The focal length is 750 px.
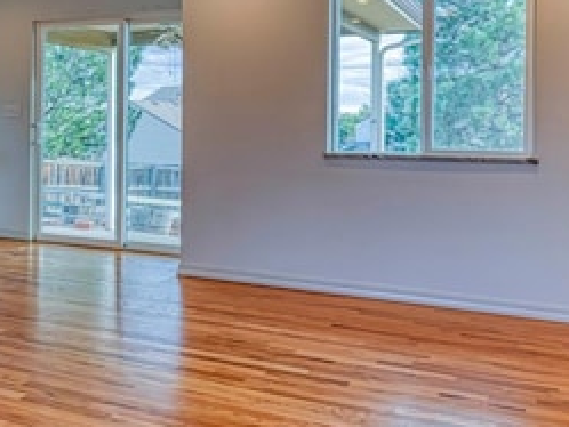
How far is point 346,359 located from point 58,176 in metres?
3.94

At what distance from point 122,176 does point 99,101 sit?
71 cm

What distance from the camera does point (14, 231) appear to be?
6671 millimetres

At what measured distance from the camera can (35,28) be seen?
6450 millimetres

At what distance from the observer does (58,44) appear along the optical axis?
6459mm

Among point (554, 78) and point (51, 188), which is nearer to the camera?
point (554, 78)

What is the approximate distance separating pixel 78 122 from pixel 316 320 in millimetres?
3282

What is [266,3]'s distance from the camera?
4836mm

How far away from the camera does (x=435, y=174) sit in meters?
4.54

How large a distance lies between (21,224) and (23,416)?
14.1 feet

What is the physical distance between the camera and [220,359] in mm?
3431

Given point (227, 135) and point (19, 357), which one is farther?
point (227, 135)

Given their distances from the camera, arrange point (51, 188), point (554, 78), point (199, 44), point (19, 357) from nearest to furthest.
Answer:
point (19, 357), point (554, 78), point (199, 44), point (51, 188)

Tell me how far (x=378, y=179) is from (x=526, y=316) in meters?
1.12

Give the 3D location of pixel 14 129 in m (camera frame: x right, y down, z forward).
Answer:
(-2.49, -0.78, 6.60)

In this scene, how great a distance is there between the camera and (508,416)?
2.92 metres

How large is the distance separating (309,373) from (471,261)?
1.62 meters

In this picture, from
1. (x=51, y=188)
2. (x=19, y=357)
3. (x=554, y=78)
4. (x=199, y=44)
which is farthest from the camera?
(x=51, y=188)

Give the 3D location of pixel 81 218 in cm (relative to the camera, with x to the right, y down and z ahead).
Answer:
(-182, 4, 651)

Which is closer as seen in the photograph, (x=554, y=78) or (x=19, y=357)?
(x=19, y=357)

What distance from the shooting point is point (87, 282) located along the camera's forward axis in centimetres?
497

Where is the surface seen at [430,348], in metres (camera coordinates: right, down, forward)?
(0.68, 0.63, 3.75)

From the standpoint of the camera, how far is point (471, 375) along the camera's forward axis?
3374 millimetres
